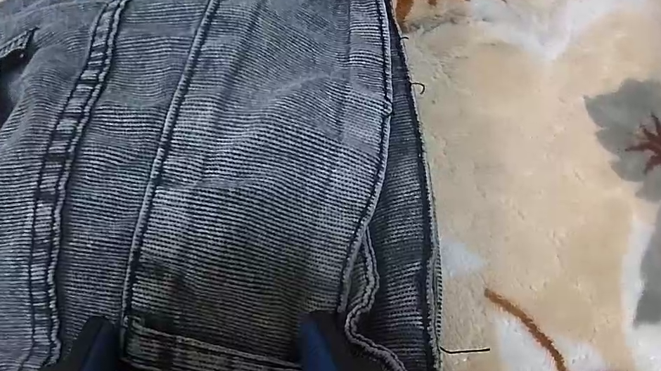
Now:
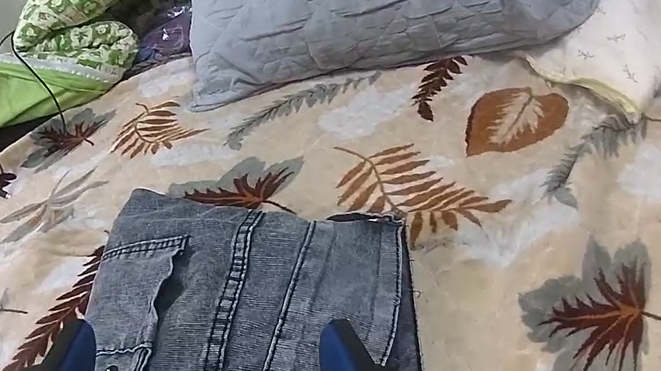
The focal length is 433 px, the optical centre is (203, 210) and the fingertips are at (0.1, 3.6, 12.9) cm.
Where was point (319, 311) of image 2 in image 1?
[232, 128]
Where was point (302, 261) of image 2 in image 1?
[202, 39]
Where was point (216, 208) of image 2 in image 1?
out of view
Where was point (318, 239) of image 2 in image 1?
[233, 3]
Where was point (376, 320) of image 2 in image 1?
[347, 141]
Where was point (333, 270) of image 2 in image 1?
[262, 53]
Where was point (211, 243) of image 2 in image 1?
[62, 32]
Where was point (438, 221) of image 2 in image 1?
out of view
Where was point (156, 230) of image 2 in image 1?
[1, 33]
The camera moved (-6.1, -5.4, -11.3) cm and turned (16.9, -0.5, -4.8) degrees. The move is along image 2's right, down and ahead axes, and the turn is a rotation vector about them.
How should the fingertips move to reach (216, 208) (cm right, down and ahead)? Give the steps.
In image 1: out of view, so can't triangulate
Depth ~ 34.6 cm
Right of the camera = (x - centre x) * depth / focal length = (216 - 203) * 34.6 / 433 = 1.0 cm
Down from the camera = (y - centre y) * depth / focal length = (208 - 210) * 34.6 / 433 = -0.2 cm
Offset = (right, down, depth) - fingertips = (1.0, -0.2, 34.6) - (0.1, 3.6, 12.9) = (0.9, -3.8, 21.7) cm
Between the fingers? no
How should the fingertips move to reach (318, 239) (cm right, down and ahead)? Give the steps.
In image 1: (233, 3)
Lens distortion: too large to triangulate
Depth ~ 28.2 cm
Right of the camera ~ 7.7 cm
Down from the camera ~ 2.0 cm
Offset = (right, down, depth) - fingertips = (7.7, 2.0, 28.2) - (0.1, 3.6, 12.9) = (7.6, -1.6, 15.3) cm
Between the fingers? no
